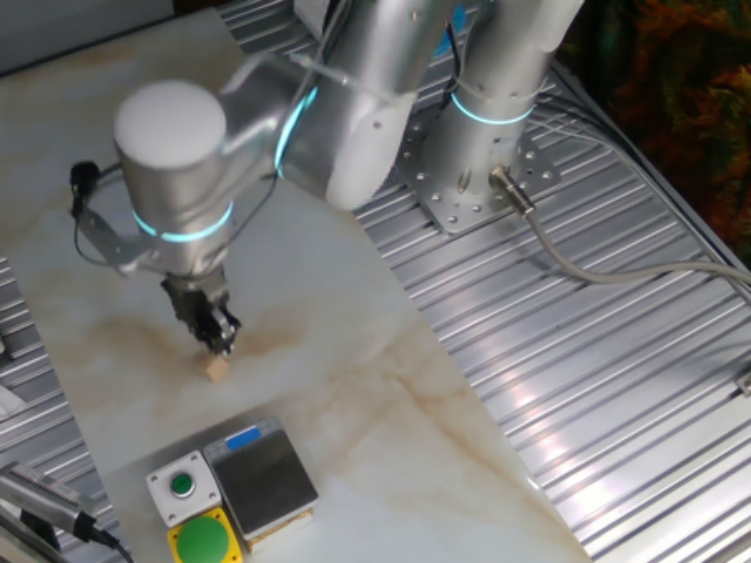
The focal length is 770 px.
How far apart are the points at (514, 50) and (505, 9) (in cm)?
6.0
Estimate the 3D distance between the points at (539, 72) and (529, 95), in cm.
4.3
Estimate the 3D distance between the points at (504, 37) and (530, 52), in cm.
3.9
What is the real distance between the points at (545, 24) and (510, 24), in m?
0.046
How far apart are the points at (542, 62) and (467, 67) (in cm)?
9.7
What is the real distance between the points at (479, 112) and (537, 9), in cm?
19.7
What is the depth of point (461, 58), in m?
1.046
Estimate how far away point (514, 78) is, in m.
1.008
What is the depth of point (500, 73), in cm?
100.4
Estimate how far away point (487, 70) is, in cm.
101.0
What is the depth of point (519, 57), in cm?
97.5
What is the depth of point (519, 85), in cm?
102.0
